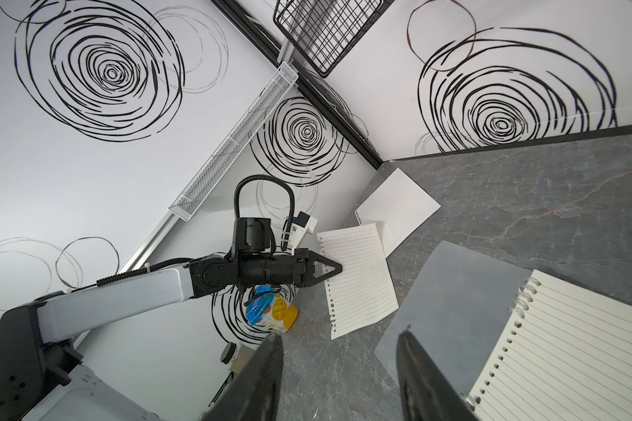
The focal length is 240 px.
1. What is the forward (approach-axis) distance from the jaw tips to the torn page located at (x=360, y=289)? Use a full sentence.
The fingertips would draw even with the torn page located at (x=360, y=289) after a forward move of 31.4 cm.
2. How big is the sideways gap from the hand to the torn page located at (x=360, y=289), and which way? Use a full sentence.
Taken left-right from the claw, the torn page located at (x=360, y=289) is located 4.0 cm to the right.
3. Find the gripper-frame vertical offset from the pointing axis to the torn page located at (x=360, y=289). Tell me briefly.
Move 28.4 cm down.
